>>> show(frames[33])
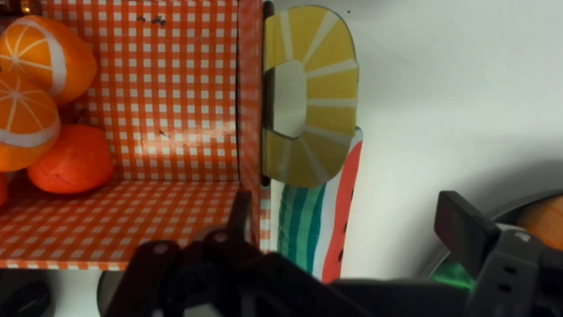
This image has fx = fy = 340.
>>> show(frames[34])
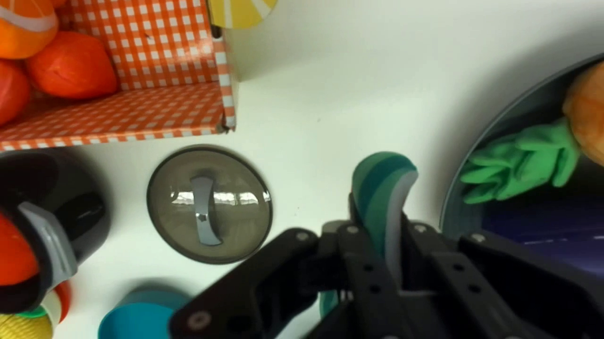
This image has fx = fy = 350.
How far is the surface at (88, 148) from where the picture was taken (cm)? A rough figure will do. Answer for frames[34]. Its depth is about 30 cm.
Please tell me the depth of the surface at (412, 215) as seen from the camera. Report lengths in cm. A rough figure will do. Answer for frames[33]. About 28 cm from the camera.
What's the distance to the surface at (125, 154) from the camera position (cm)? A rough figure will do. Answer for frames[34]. Looks like 30 cm.
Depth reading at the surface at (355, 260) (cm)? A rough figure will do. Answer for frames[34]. Roughly 10 cm.
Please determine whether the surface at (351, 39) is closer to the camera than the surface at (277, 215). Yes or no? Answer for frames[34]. Yes
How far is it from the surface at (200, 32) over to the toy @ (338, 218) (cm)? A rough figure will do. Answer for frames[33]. The distance is about 16 cm.
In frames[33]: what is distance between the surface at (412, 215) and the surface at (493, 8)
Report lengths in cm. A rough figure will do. They're about 16 cm apart.
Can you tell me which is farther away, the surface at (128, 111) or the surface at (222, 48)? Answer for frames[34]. The surface at (128, 111) is deeper.
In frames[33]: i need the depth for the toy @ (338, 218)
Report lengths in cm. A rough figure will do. 22 cm from the camera.
